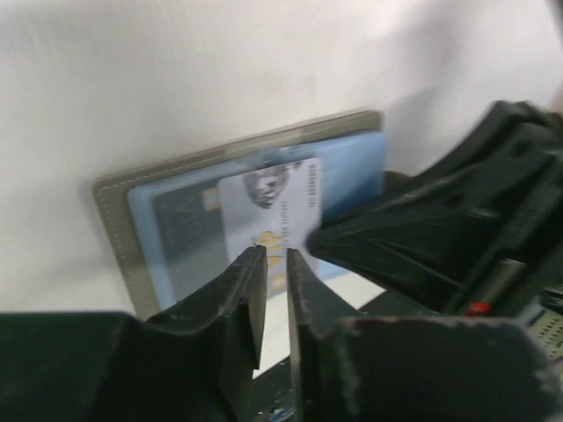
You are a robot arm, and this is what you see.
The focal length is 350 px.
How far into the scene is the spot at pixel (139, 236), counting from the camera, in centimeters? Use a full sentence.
The depth of the spot at pixel (139, 236) is 15.1 centimeters.

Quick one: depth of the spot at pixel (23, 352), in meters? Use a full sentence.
The distance between the lens and the spot at pixel (23, 352) is 0.031 meters.

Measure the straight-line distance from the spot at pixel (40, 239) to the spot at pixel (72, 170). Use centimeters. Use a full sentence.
The segment joining the spot at pixel (40, 239) and the spot at pixel (72, 170) has a length of 3.1 centimeters.

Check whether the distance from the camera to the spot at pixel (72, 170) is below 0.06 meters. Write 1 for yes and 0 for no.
0

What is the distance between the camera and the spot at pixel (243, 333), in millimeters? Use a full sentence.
Measured from the camera, the spot at pixel (243, 333) is 90 millimeters away.

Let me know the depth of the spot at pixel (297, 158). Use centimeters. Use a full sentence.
The z-distance from the camera to the spot at pixel (297, 158) is 16.9 centimeters.

